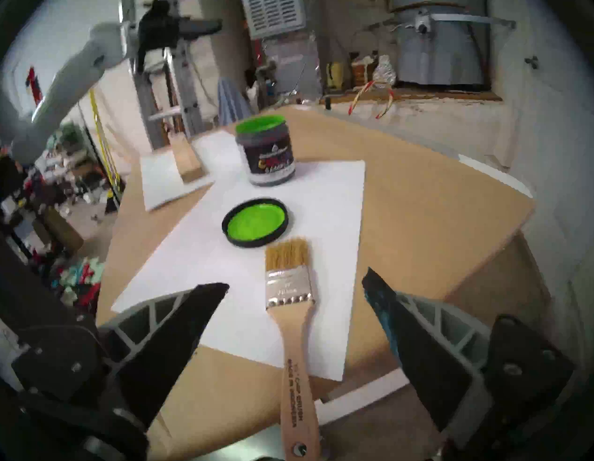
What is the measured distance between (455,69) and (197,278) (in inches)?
65.79

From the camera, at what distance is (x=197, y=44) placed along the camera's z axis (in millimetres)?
1294

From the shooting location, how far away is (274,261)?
19.7cm

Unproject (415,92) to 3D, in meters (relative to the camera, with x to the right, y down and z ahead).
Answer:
(0.727, -0.838, 1.270)

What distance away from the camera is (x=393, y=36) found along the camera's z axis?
131.7cm

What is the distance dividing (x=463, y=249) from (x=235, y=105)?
1412 mm

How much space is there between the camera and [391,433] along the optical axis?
2.001 feet

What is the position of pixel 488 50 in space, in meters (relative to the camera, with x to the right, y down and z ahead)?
(1.224, -1.129, 1.068)

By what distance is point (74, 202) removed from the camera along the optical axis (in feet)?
8.745

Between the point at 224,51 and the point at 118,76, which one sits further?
the point at 118,76

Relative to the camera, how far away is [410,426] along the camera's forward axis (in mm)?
612

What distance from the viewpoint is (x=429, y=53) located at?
1.091 meters

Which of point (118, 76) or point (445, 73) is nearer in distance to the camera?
point (445, 73)

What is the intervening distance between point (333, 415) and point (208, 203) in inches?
31.10

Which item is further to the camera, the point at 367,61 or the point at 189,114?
the point at 367,61

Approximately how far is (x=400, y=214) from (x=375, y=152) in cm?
14.9

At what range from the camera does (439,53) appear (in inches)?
42.22
